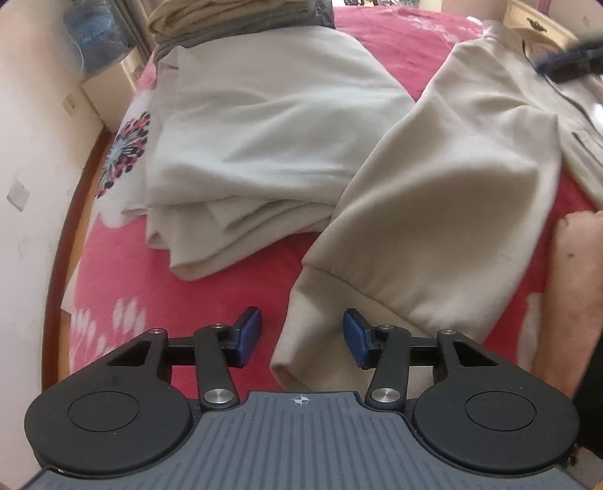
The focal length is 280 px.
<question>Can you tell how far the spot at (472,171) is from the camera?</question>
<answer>around 0.168 meters</answer>
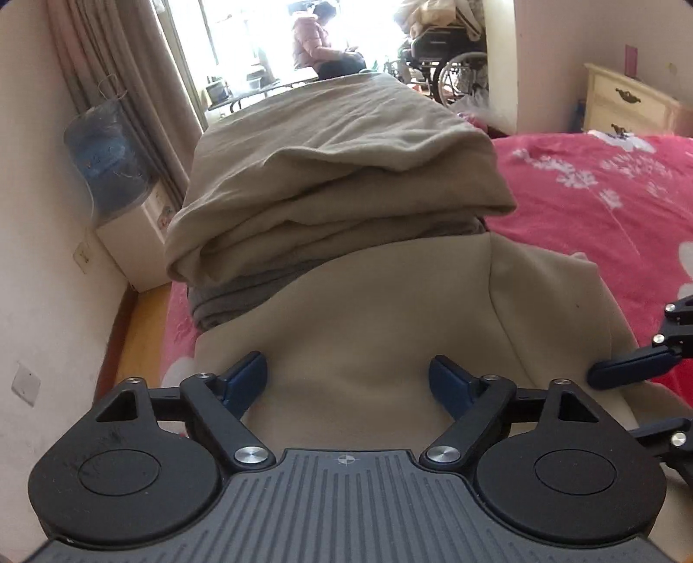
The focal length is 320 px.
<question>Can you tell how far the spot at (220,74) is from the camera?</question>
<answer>around 1.504 meters</answer>
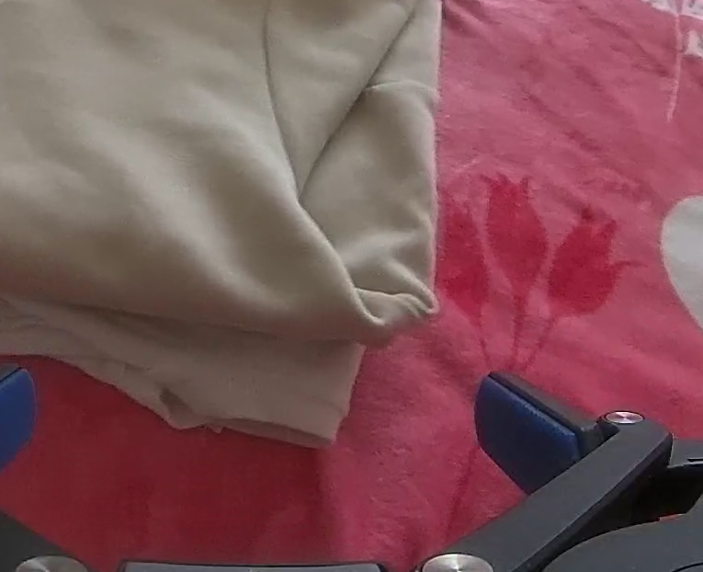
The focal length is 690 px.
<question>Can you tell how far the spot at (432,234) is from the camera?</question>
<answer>around 0.273 meters</answer>
